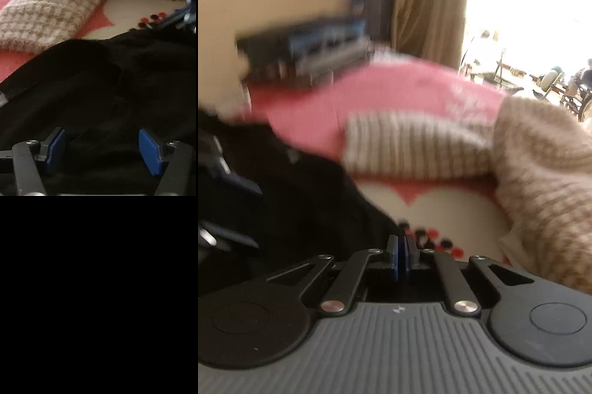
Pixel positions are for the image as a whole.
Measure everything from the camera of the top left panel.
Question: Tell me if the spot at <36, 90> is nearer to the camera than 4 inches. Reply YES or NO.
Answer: NO.

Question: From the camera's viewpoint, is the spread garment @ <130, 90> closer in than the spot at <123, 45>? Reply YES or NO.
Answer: YES.

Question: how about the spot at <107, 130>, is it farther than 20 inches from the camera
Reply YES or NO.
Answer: NO.

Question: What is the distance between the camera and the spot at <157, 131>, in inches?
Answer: 6.3 inches.

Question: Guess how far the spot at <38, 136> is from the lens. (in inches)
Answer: 6.5 inches.

